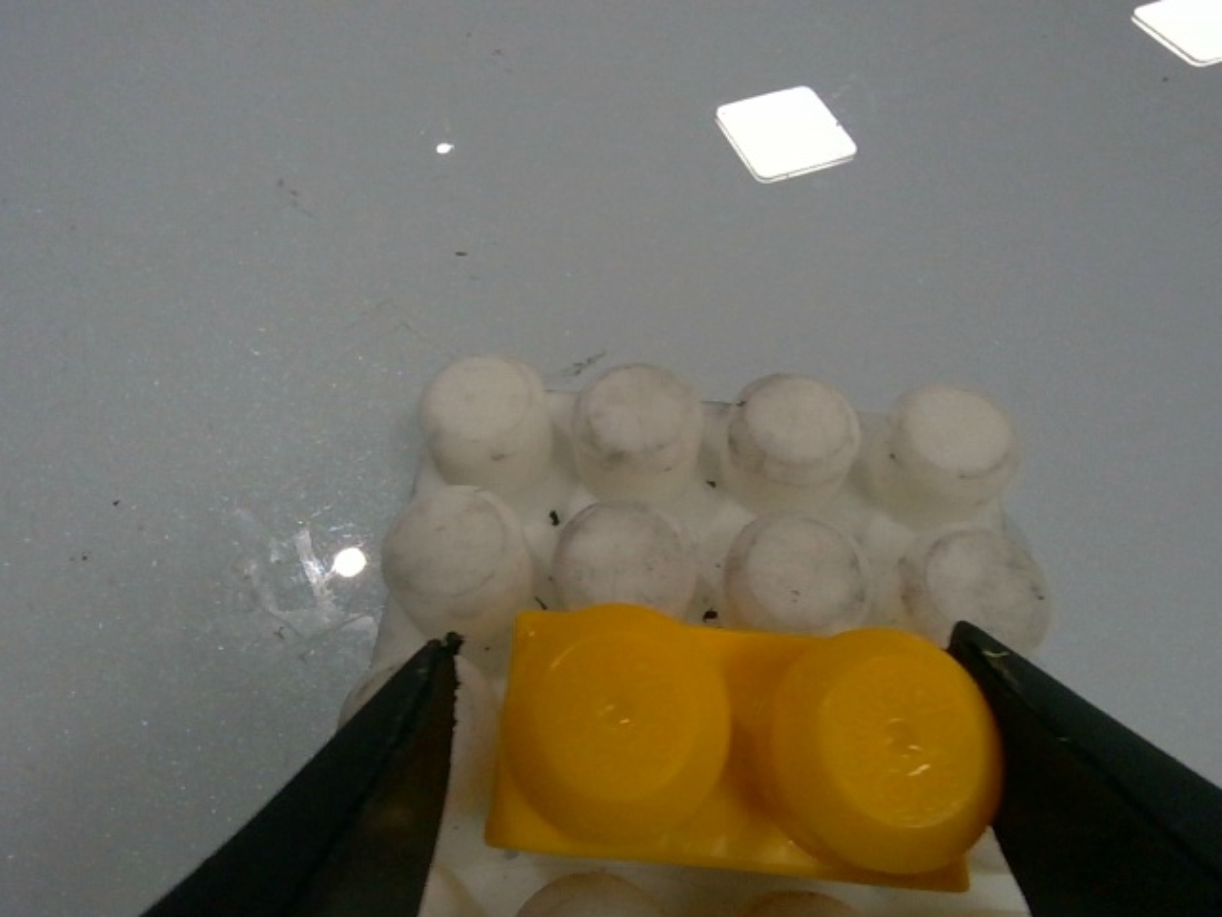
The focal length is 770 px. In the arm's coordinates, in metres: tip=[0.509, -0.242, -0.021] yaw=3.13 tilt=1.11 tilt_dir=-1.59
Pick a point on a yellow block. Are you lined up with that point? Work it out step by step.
Yellow block: pixel (743, 744)
Spot straight below the gripper: (677, 630)
Error right in the picture: about 0.006 m
Error up in the picture: about -0.016 m
Picture right, in the arm's axes = (cos(yaw), sin(yaw)) = (cos(3.13), sin(3.13)) = (-1.000, 0.012)
Picture up, in the arm's axes = (-sin(yaw), cos(yaw)) = (-0.012, -1.000)
Move = error right * picture right + error up * picture up = 0.006 * (-1.000, 0.012) + (-0.016) * (-0.012, -1.000) = (-0.006, 0.016) m
Target = tip + move = (0.509, -0.242) + (-0.006, 0.016) = (0.503, -0.226) m
Length of the move = sqrt((-0.006)^2 + 0.016^2) = 0.017 m
Lined up (within 0.02 m)? 0.017 < 0.02, so yes
